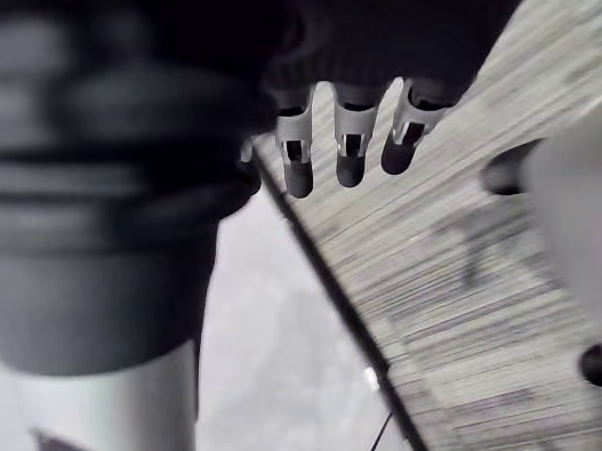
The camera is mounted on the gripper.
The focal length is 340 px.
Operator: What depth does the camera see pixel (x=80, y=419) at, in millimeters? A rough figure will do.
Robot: 55 mm
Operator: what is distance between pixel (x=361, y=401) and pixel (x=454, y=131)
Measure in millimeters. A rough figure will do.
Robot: 489 mm
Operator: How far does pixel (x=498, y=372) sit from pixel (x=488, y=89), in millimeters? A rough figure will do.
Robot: 477 mm
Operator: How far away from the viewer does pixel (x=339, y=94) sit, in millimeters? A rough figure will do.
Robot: 130 mm
